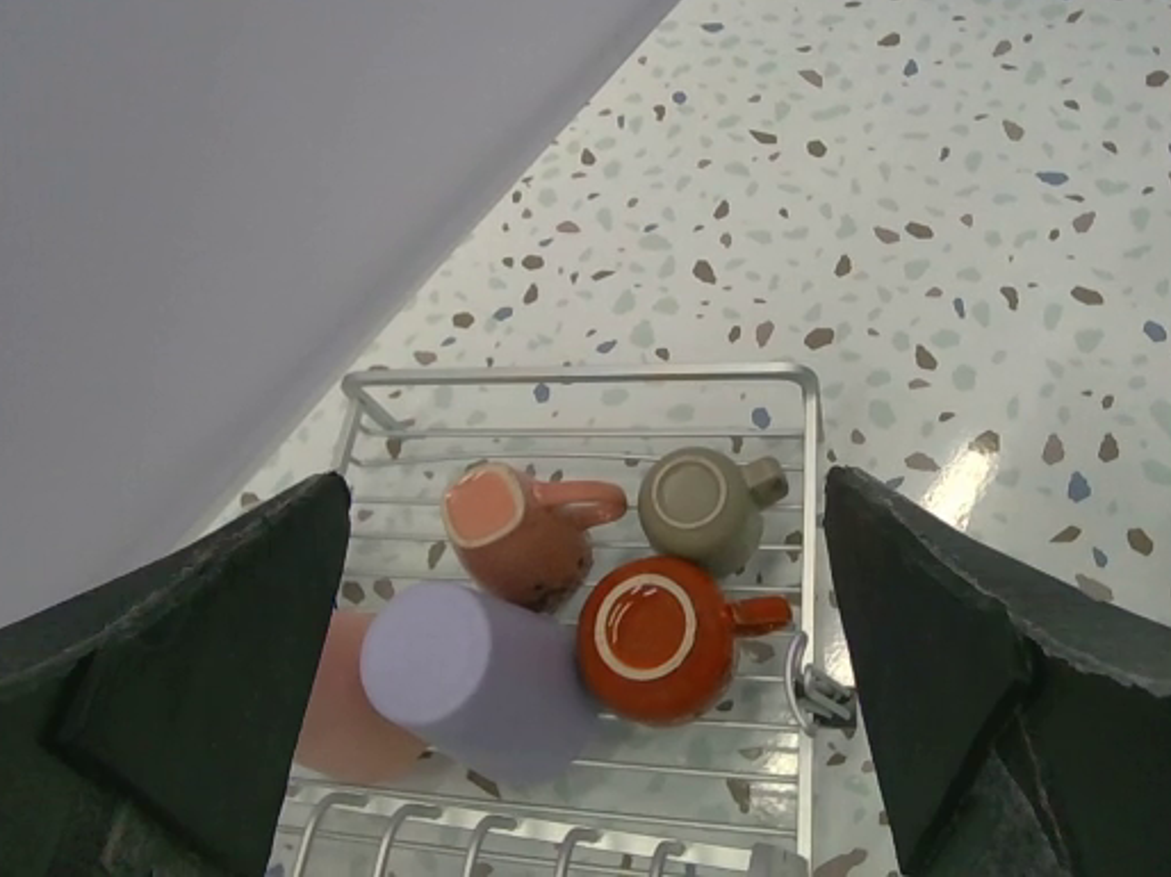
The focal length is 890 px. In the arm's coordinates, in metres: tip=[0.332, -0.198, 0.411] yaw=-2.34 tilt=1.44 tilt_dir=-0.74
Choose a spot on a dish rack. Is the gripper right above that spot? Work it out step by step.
Dish rack: at (705, 798)
Going straight down, the gripper lands at: (799, 788)
Gap right in the image ≈ -0.051 m
Gap up in the image ≈ -0.002 m
Image right, in the arm's axes = (cos(yaw), sin(yaw)) = (cos(-2.34), sin(-2.34)) = (-0.696, -0.718)
Image up, in the arm's axes = (-sin(yaw), cos(yaw)) = (0.718, -0.696)
Move = gap right * image right + gap up * image up = -0.051 * (-0.696, -0.718) + (-0.002) * (0.718, -0.696) = (0.034, 0.038) m
New position = tip + move = (0.332, -0.198) + (0.034, 0.038) = (0.366, -0.160) m
Distance to move = sqrt(0.034^2 + 0.038^2) = 0.051 m
Lined up (within 0.02 m)? 0.051 >= 0.02, so no
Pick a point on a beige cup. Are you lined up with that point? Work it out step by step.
Beige cup: at (700, 502)
Going straight down, the gripper lands at: (799, 788)
Gap right in the image ≈ -0.030 m
Gap up in the image ≈ 0.124 m
Image right, in the arm's axes = (cos(yaw), sin(yaw)) = (cos(-2.34), sin(-2.34)) = (-0.696, -0.718)
Image up, in the arm's axes = (-sin(yaw), cos(yaw)) = (0.718, -0.696)
Move = gap right * image right + gap up * image up = -0.030 * (-0.696, -0.718) + 0.124 * (0.718, -0.696) = (0.110, -0.065) m
New position = tip + move = (0.332, -0.198) + (0.110, -0.065) = (0.442, -0.263) m
Distance to move = sqrt(0.110^2 + (-0.065)^2) = 0.128 m
Lined up (within 0.02 m)? 0.128 >= 0.02, so no
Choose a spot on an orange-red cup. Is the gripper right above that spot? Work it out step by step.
Orange-red cup: at (659, 625)
Going straight down, the gripper lands at: (799, 788)
Gap right in the image ≈ -0.051 m
Gap up in the image ≈ 0.062 m
Image right, in the arm's axes = (cos(yaw), sin(yaw)) = (cos(-2.34), sin(-2.34)) = (-0.696, -0.718)
Image up, in the arm's axes = (-sin(yaw), cos(yaw)) = (0.718, -0.696)
Move = gap right * image right + gap up * image up = -0.051 * (-0.696, -0.718) + 0.062 * (0.718, -0.696) = (0.080, -0.007) m
New position = tip + move = (0.332, -0.198) + (0.080, -0.007) = (0.412, -0.205) m
Distance to move = sqrt(0.080^2 + (-0.007)^2) = 0.080 m
Lined up (within 0.02 m)? 0.080 >= 0.02, so no
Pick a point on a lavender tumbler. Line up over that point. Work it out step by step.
Lavender tumbler: at (468, 670)
Going straight down, the gripper lands at: (799, 788)
Gap right in the image ≈ -0.118 m
Gap up in the image ≈ 0.028 m
Image right, in the arm's axes = (cos(yaw), sin(yaw)) = (cos(-2.34), sin(-2.34)) = (-0.696, -0.718)
Image up, in the arm's axes = (-sin(yaw), cos(yaw)) = (0.718, -0.696)
Move = gap right * image right + gap up * image up = -0.118 * (-0.696, -0.718) + 0.028 * (0.718, -0.696) = (0.102, 0.065) m
New position = tip + move = (0.332, -0.198) + (0.102, 0.065) = (0.434, -0.133) m
Distance to move = sqrt(0.102^2 + 0.065^2) = 0.121 m
Lined up before the move (within 0.02 m)? 0.121 >= 0.02, so no
